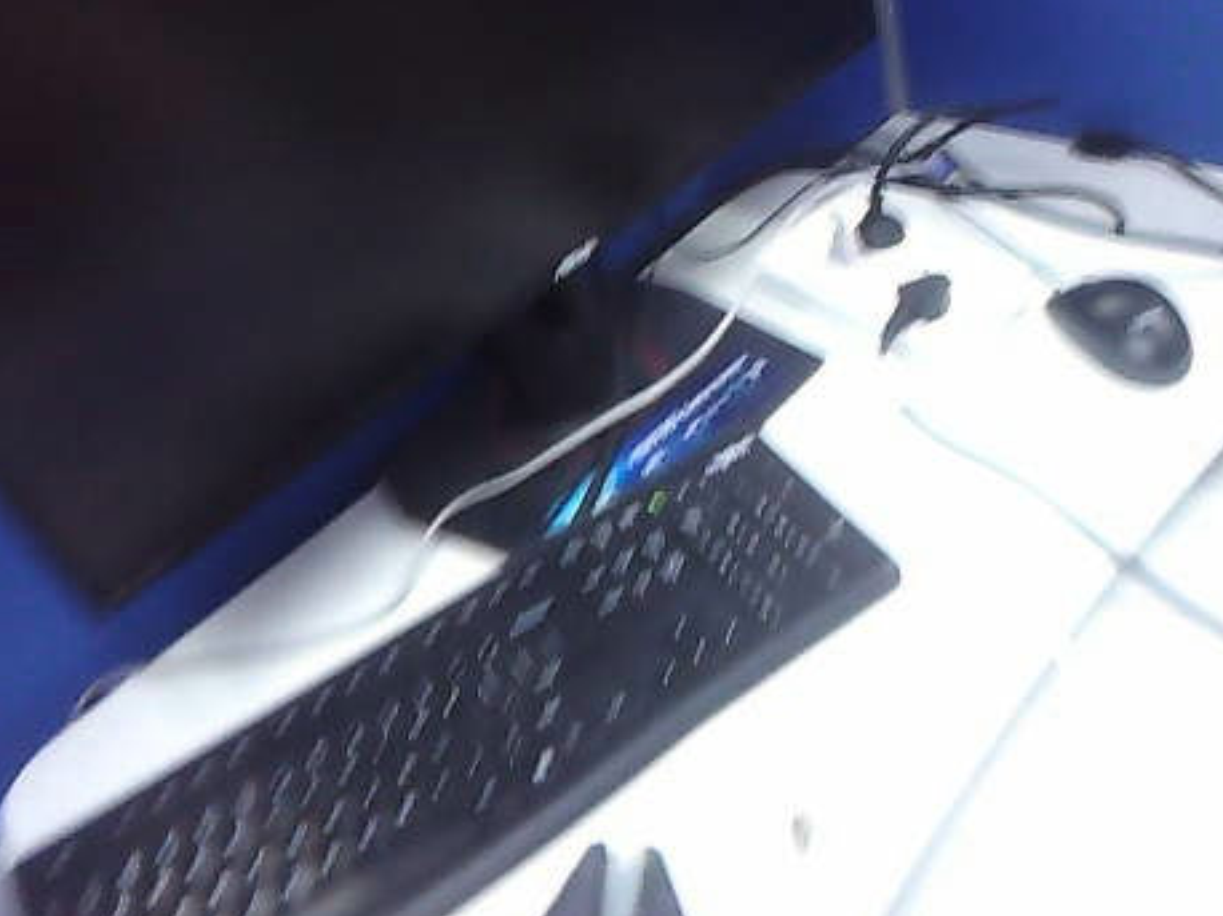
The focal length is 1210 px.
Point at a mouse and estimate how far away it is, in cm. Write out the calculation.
Location: (1120, 329)
Edges: (1083, 283), (1177, 377)
Size in the image = sqrt((1177 - 1083)^2 + (377 - 283)^2) = 133 px
Real size ≈ 8.5 cm
Distance = focal length * real size / size in the image = 1210 * 8.5 / 133 = 77.3 cm
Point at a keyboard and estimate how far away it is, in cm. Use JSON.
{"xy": [452, 722], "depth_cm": 60.6}
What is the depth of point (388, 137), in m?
0.587
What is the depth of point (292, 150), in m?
0.554
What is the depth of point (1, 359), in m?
0.496
